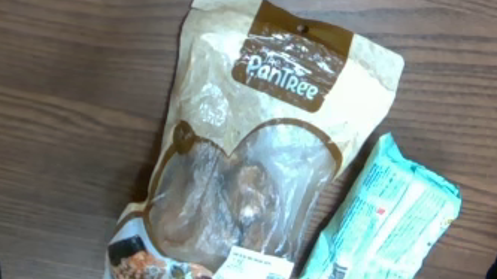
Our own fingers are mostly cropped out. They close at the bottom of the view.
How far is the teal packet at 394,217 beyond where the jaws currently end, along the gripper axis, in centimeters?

19.8 centimeters

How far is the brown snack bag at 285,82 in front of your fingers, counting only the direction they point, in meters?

0.238 meters

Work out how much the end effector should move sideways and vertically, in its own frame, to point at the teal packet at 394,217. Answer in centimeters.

right by 11.8 centimeters, down by 14.9 centimeters

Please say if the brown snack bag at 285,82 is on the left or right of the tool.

right

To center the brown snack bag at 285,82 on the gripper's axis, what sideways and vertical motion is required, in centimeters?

right by 4.1 centimeters, down by 6.4 centimeters

